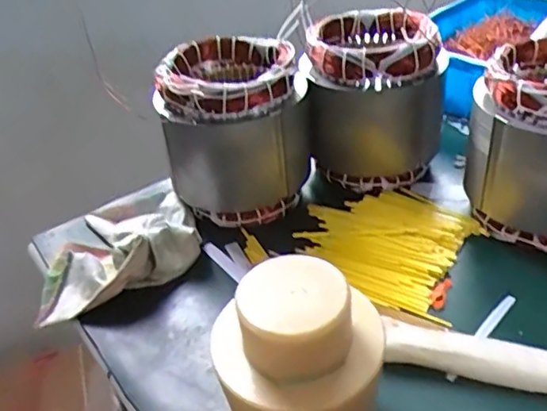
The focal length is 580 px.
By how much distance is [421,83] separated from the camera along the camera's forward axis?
1.919ft

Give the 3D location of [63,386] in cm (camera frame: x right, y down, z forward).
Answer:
(-34.0, 29.4, 93.5)

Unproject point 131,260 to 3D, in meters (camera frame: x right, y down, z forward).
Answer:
(-0.130, 0.051, 0.530)

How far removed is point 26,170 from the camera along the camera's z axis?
741 mm

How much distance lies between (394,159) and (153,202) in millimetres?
274

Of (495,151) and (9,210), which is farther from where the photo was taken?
(9,210)

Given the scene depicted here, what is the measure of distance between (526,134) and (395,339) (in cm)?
21.5

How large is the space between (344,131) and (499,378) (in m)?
0.304

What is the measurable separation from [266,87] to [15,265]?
736 millimetres

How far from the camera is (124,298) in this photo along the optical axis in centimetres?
54.0

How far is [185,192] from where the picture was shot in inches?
24.39

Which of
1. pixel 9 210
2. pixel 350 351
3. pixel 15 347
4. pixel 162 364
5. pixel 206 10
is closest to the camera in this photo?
pixel 350 351

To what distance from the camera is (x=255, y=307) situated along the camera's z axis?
35.2 cm

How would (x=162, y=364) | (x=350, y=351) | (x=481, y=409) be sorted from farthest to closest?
1. (x=162, y=364)
2. (x=481, y=409)
3. (x=350, y=351)

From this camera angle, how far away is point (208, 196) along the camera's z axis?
0.617 meters

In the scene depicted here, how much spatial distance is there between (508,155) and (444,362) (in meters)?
0.201

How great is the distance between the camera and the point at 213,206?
2.042 ft

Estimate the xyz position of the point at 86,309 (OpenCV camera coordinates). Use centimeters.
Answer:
(-17.0, 9.5, 52.3)

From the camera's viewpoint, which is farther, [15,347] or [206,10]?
[206,10]

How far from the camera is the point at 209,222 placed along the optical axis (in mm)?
629

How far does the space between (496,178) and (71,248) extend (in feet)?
1.381

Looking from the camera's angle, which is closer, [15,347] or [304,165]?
[304,165]

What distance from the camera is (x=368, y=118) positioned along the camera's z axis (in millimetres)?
612
